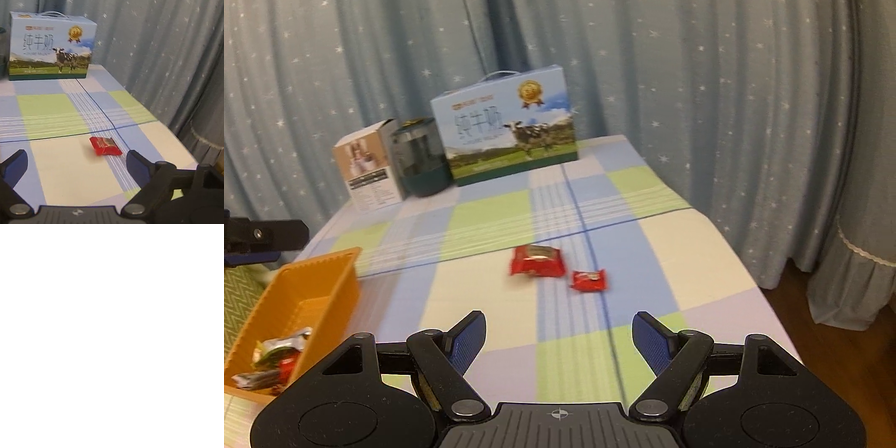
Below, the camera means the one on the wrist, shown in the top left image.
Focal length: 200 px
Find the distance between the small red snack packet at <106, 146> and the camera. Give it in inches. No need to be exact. around 16 in
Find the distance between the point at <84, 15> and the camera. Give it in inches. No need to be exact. around 30 in
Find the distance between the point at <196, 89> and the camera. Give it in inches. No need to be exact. around 55 in
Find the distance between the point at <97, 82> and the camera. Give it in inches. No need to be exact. around 28 in
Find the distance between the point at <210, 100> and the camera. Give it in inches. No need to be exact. around 51 in
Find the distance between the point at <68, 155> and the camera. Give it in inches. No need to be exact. around 16 in
